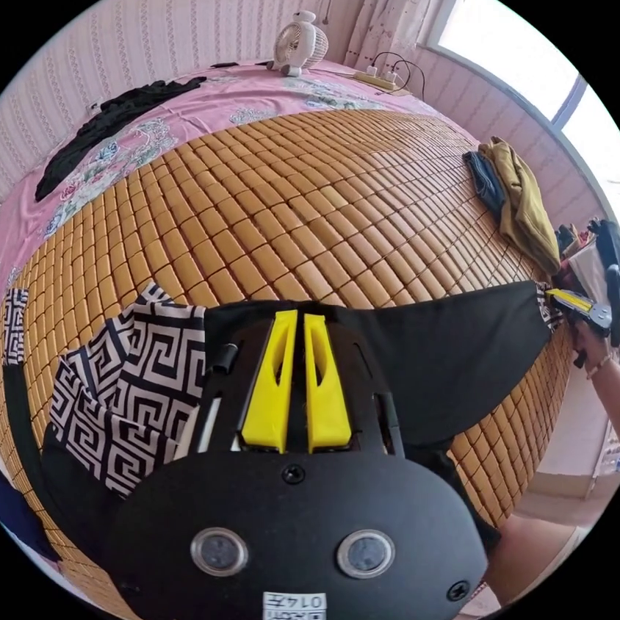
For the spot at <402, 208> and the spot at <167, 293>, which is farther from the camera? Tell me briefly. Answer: The spot at <402, 208>, I'd say.
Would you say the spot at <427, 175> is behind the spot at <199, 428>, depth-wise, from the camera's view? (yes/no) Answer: Yes
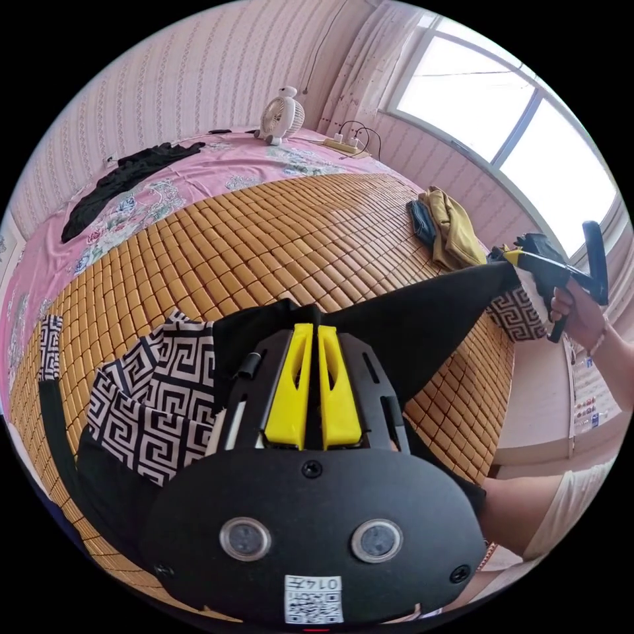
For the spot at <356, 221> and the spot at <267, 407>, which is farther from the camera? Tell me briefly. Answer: The spot at <356, 221>, I'd say.
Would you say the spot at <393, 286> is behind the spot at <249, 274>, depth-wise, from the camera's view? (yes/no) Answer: Yes
